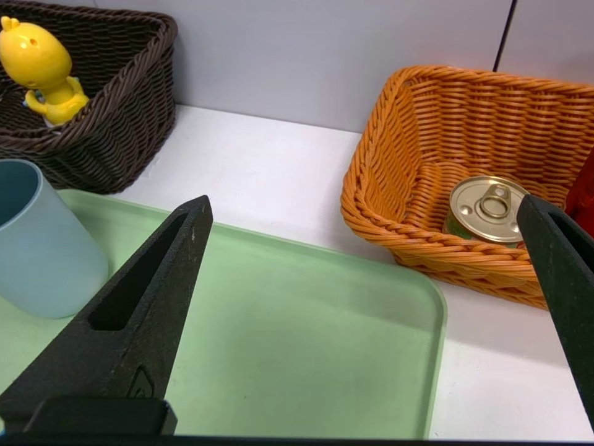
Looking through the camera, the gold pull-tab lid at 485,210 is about 28.2 centimetres away.
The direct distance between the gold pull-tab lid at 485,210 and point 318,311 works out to 14.2 centimetres.
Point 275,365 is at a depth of 27.3 centimetres.
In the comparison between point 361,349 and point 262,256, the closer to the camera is point 361,349.
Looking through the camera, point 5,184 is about 28.7 centimetres away.
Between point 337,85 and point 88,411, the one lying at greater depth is point 337,85.
